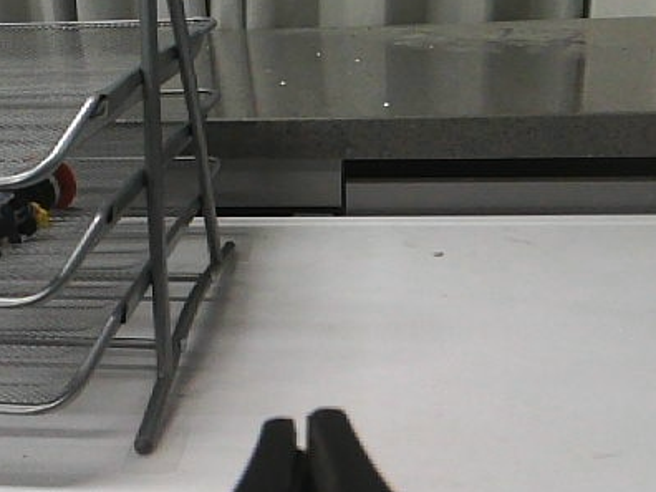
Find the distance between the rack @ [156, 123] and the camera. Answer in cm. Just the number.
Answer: 46.0
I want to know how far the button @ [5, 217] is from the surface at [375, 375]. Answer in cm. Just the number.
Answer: 23.8
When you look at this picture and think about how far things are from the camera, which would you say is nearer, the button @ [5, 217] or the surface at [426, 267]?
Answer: button @ [5, 217]
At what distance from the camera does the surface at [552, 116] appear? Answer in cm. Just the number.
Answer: 71.8
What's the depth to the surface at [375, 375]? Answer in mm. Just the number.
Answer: 512
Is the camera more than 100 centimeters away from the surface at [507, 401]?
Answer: nope
